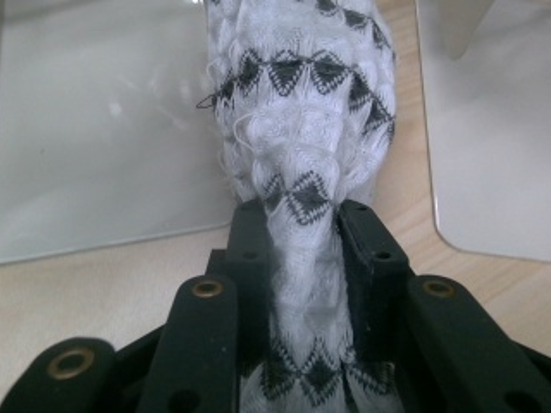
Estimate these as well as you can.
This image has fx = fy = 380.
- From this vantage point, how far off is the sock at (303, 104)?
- 8.9 cm
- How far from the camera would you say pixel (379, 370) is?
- 7.6 cm
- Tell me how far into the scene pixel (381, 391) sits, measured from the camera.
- 7.5 cm
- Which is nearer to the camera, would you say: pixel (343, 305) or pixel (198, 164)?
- pixel (343, 305)
